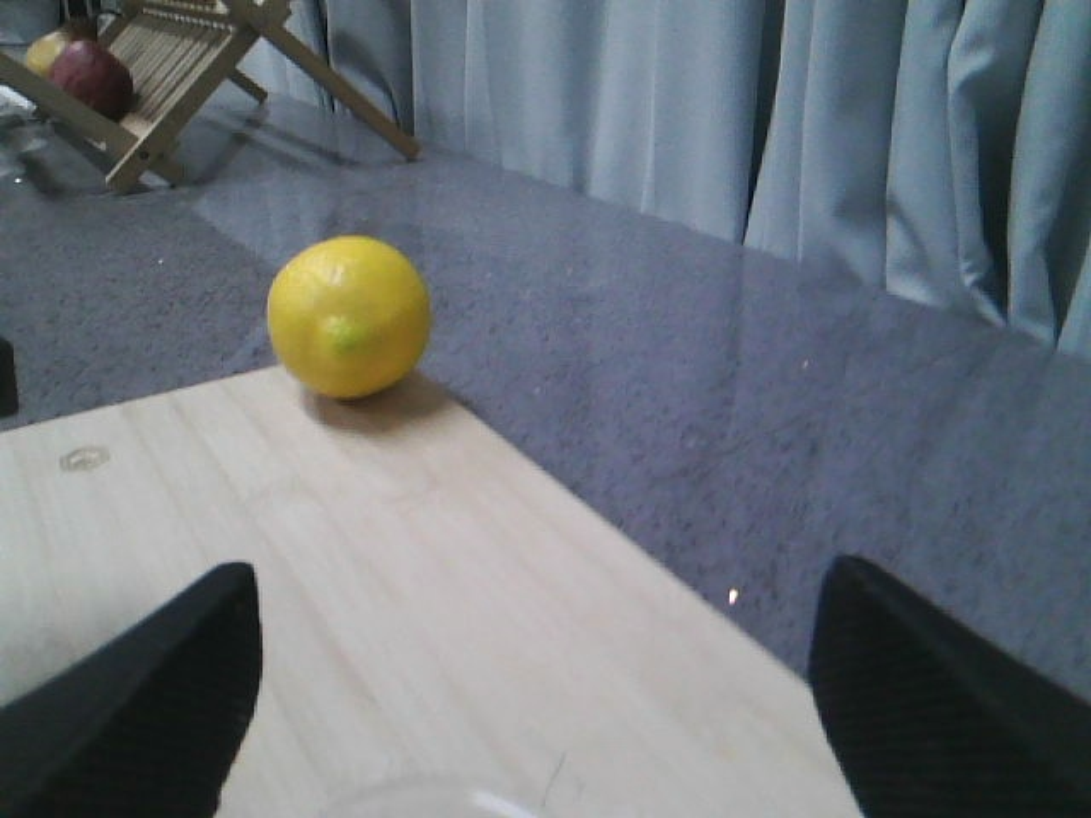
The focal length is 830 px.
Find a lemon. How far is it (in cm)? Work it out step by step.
Position in the image: (346, 311)
Opposite edges: (273, 342), (426, 290)
Apparent size = sqrt((426 - 273)^2 + (342 - 290)^2) = 162 px
Real size ≈ 6.2 cm
Distance = focal length * real size / apparent size = 830 * 6.2 / 162 = 31.8 cm
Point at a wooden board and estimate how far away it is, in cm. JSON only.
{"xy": [467, 629], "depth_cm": 23.7}
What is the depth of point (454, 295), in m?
0.519
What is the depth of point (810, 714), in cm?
21.2
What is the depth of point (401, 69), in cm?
92.9
